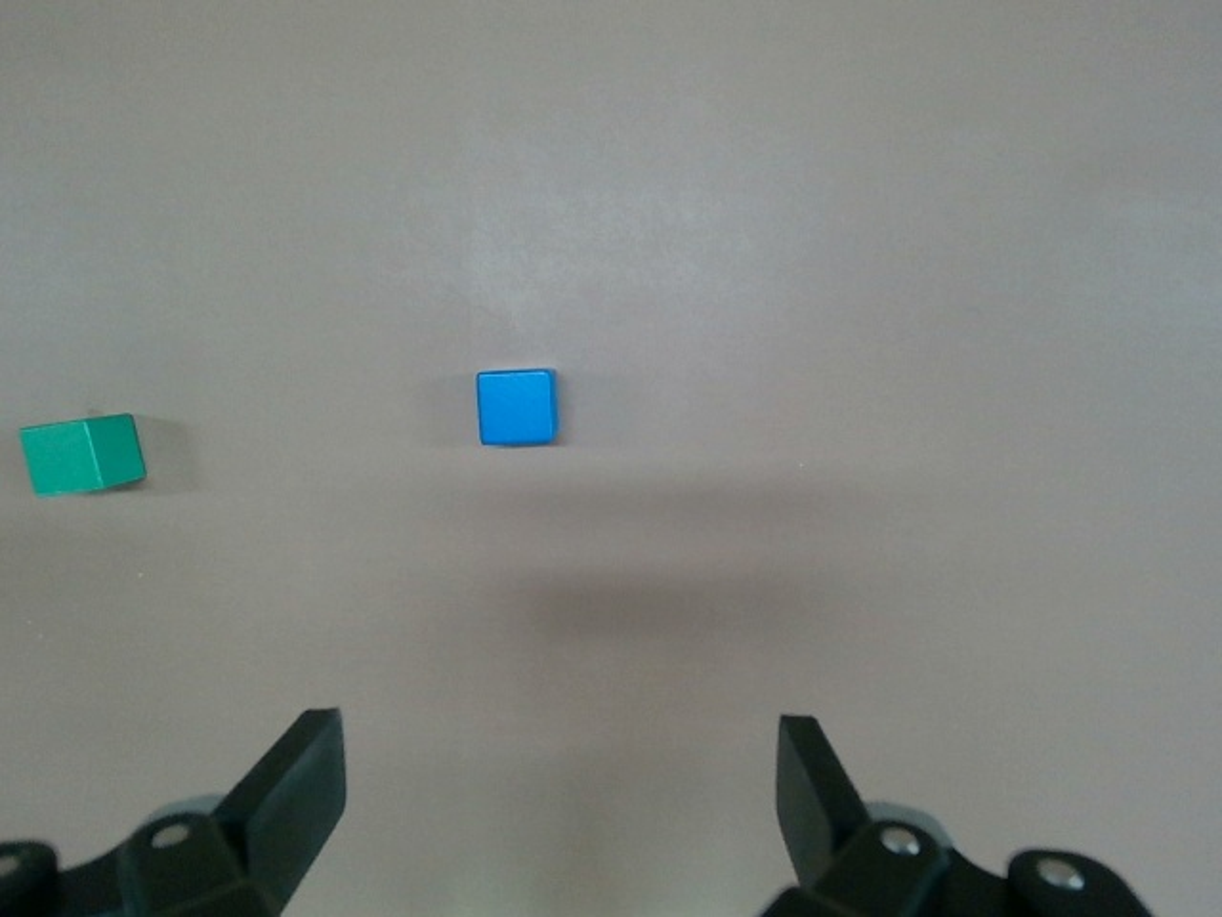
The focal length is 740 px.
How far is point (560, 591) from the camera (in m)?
0.573
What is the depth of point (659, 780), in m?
0.595
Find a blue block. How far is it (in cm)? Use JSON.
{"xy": [516, 400], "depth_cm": 50.6}
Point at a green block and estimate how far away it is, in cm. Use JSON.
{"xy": [90, 453], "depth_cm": 51.4}
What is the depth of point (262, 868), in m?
0.117
